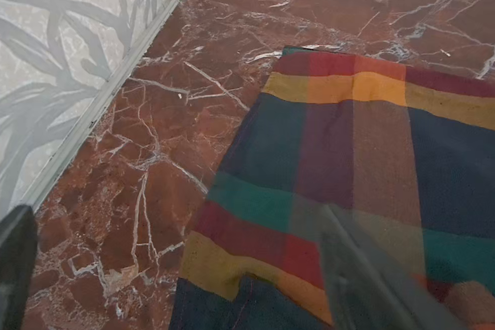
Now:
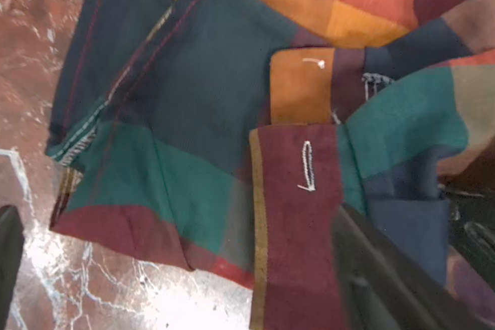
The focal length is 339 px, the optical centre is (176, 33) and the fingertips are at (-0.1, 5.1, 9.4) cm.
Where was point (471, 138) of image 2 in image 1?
out of view
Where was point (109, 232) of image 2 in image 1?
out of view
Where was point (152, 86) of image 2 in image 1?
out of view
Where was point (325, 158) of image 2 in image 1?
out of view
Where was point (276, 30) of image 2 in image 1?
[306, 329]
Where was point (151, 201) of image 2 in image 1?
out of view
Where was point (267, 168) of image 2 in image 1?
out of view
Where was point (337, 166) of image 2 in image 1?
out of view
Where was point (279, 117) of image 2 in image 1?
out of view
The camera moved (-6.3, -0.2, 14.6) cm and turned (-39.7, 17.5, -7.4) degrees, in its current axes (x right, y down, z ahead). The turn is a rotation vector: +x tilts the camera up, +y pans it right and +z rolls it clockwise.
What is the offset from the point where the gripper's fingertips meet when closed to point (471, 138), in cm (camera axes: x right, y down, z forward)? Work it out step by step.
Match in image 1: out of view, so can't triangulate
Depth ≈ 14.3 cm
Right of the camera ≈ 12.5 cm
Down from the camera ≈ 4.1 cm
From the fingertips = (right, down, depth) - fingertips = (12.5, 4.1, 14.3) - (-0.1, 5.1, 9.4) = (12.6, -1.0, 4.9) cm
Would closing now pinch that exact spot? no
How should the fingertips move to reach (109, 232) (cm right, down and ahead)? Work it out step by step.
Match in image 1: out of view, so can't triangulate
Depth ≈ 15.7 cm
Right of the camera ≈ -3.1 cm
Down from the camera ≈ 8.6 cm
From the fingertips = (right, down, depth) - fingertips = (-3.1, 8.6, 15.7) - (-0.1, 5.1, 9.4) = (-3.0, 3.5, 6.3) cm
Would closing now pinch that exact spot? no
